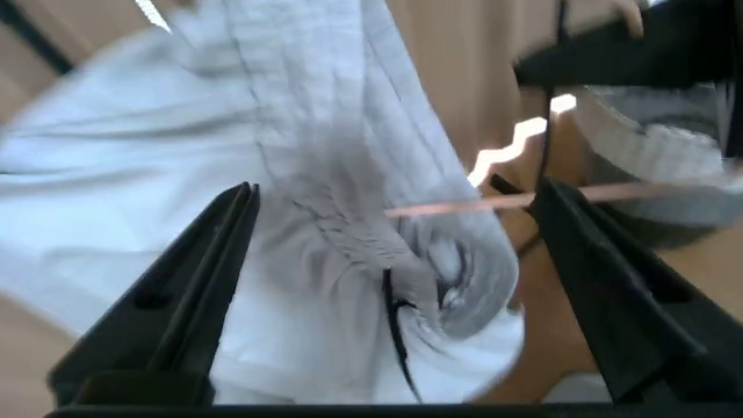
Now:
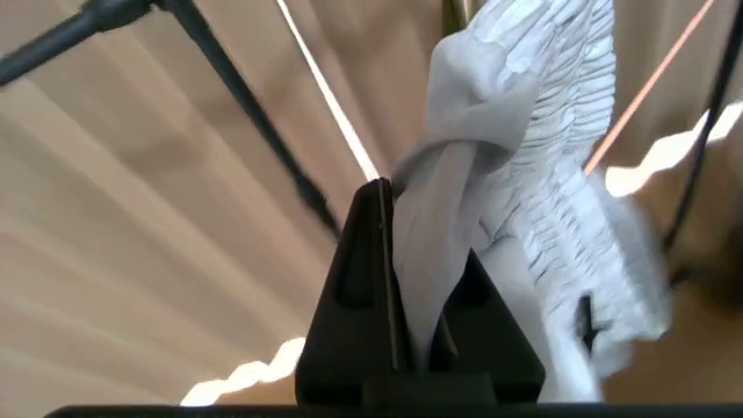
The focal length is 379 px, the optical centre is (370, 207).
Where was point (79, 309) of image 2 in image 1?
out of view
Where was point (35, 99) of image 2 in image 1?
out of view
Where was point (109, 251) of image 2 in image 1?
out of view
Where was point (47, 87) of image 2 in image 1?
out of view
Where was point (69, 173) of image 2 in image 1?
out of view
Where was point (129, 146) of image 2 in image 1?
out of view
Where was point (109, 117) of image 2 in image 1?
out of view
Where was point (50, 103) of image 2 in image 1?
out of view
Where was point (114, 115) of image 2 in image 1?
out of view
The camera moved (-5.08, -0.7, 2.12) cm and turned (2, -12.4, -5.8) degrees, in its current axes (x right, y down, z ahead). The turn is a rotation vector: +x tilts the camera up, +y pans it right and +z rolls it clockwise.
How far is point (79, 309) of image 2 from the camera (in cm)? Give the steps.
In image 1: out of view, so can't triangulate
Depth ≈ 85.5 cm
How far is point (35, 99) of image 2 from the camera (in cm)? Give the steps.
In image 1: out of view, so can't triangulate
Depth ≈ 57.3 cm
